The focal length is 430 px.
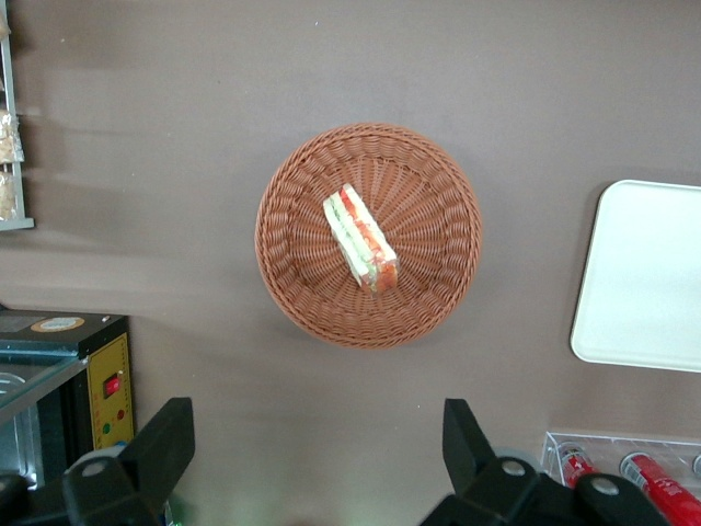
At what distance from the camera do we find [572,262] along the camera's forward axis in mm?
606

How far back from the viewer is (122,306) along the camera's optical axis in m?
0.634

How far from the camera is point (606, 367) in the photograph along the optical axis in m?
0.636

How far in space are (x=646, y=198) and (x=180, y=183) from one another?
650 mm

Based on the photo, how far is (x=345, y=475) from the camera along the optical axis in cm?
68.3

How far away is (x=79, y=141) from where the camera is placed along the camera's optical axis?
0.588m

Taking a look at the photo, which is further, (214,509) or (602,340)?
(214,509)

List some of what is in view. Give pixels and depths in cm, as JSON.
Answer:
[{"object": "sandwich", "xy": [360, 237], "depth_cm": 50.7}, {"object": "tray", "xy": [646, 275], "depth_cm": 60.4}, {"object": "basket", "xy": [297, 285], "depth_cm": 59.6}]

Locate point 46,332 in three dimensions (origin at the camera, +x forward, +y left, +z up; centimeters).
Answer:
(55.1, 40.1, -8.3)

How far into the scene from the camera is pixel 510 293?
0.617 meters

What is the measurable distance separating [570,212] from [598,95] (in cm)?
15.5

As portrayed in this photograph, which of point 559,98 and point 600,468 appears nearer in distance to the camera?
point 559,98

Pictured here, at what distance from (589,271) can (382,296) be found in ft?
0.978

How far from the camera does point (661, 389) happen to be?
64.1 cm

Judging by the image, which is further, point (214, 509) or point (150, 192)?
point (214, 509)

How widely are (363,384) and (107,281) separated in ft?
1.350

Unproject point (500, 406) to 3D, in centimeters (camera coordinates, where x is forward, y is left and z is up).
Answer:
(65.3, -22.6, -21.2)

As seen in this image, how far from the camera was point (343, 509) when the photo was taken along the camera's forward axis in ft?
2.282
